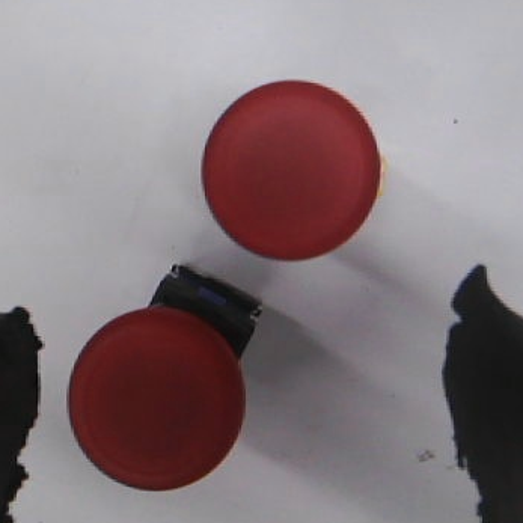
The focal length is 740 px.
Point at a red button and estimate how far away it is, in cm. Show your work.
Position in the image: (155, 400)
Edge pixels: (156, 308), (156, 489)
Size in the image = 489 − 308 = 181 px
Physical size ≈ 3.8 cm
Distance from the camera = focal length × physical size ÷ size in the image = 740 × 3.8 ÷ 181 = 15.5 cm
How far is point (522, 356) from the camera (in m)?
0.10
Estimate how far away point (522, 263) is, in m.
0.23
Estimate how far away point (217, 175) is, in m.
0.16
